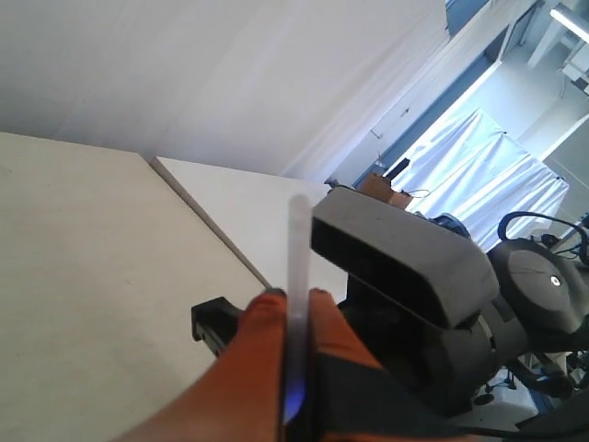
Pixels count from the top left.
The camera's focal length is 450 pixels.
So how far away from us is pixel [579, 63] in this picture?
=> 341.9 centimeters
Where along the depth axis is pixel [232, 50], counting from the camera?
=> 115.4 centimeters
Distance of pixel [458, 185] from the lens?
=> 338.7 centimeters
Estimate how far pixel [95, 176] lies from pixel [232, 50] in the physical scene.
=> 52.6 centimeters
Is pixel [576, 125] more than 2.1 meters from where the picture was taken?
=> yes
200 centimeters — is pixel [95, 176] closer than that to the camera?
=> yes
